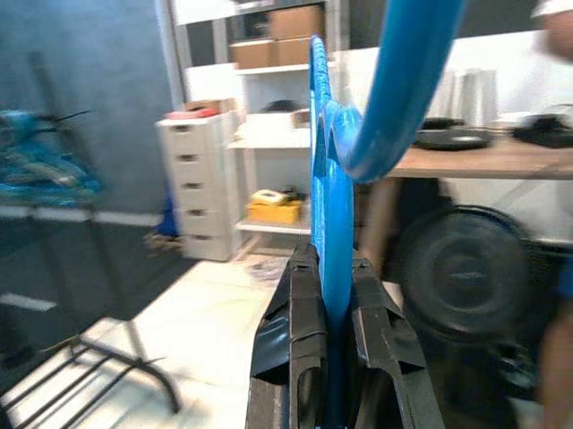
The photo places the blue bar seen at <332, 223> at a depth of 0.07 meters.
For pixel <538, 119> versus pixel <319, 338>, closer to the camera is pixel <319, 338>.
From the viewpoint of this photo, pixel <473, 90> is 1.24 meters away.
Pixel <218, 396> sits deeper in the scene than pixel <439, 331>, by 0.22 meters.
